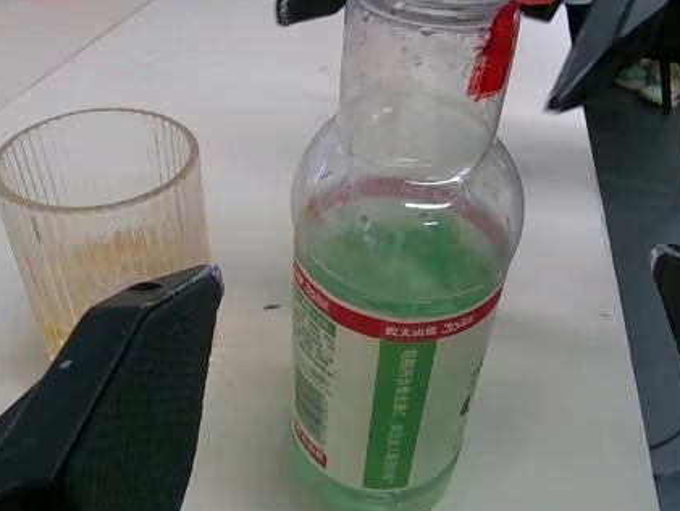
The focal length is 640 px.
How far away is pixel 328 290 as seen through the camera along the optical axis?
16.3 cm

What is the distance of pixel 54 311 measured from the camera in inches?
8.97

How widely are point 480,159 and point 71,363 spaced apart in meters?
0.103

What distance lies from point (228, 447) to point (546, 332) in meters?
0.149

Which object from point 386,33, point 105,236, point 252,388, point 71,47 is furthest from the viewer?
point 71,47

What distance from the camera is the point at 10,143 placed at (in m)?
0.226

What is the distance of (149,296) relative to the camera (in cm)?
8.4

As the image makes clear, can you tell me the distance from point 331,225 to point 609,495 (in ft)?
0.512

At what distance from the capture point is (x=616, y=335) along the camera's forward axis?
29.0cm

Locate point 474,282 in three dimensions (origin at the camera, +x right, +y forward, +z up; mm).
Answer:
(33, 155, -7)

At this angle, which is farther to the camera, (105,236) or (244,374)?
(244,374)

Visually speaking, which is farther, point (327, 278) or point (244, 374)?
point (244, 374)

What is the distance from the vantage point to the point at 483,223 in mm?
150

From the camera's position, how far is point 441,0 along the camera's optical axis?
0.118 metres

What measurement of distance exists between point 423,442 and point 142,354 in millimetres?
133

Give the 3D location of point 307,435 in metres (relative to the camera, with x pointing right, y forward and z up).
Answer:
(-0.010, 0.206, -0.057)

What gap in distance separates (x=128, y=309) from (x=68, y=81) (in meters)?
0.430

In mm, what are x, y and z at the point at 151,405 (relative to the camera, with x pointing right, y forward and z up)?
(-21, 75, -17)

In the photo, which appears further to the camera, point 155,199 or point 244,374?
point 244,374

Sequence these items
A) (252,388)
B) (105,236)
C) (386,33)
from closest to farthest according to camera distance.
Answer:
(386,33)
(105,236)
(252,388)

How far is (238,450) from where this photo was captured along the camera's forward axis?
237 millimetres

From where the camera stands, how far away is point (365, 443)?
191 millimetres

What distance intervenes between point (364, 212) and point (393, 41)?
4.2 cm
